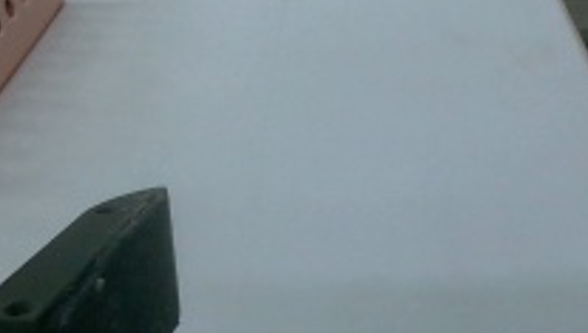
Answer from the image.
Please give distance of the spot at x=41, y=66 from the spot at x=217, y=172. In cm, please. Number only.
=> 12.7
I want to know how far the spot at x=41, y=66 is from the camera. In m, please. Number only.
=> 0.298
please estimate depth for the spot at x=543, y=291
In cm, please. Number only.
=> 15.9
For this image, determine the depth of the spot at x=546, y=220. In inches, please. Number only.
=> 7.0
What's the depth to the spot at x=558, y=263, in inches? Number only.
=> 6.5
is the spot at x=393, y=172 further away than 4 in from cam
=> Yes
